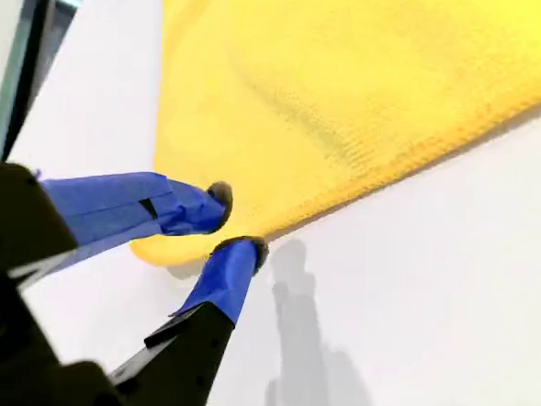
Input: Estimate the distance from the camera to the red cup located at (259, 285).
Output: no red cup in this image
Input: Locate the towel and estimate the distance from the camera (cm).
Output: (352, 71), 14.5 cm
Input: Between point (381, 142) and point (538, 121), what's the distance?
Output: 4.2 cm
